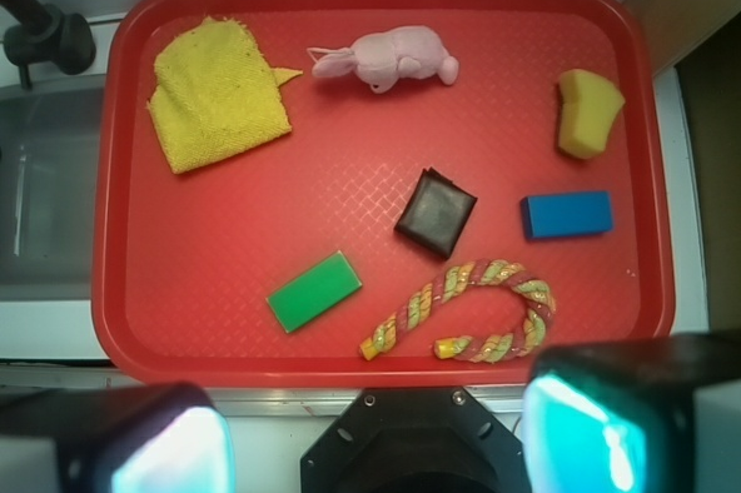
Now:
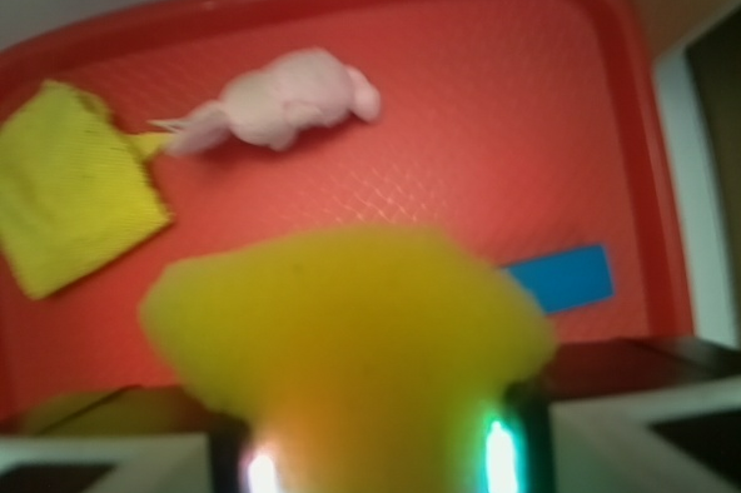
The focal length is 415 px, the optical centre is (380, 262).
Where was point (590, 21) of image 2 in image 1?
[611, 42]
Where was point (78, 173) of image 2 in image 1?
[231, 82]
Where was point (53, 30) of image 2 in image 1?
out of view
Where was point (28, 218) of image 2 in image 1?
[185, 107]
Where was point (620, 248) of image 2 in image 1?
[618, 201]
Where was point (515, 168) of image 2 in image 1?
[547, 133]
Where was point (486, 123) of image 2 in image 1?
[530, 99]
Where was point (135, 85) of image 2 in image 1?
[279, 33]
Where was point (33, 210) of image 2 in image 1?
[191, 102]
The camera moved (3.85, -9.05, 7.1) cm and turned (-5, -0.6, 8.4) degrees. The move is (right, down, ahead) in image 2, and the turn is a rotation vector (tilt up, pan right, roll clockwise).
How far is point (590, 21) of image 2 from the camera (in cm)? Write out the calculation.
In image 1: (611, 42)
Lens distortion: too large to triangulate
Depth ≈ 22.6 cm
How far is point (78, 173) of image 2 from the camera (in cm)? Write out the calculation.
In image 1: (231, 82)
Lens distortion: too large to triangulate
Depth ≈ 21.3 cm
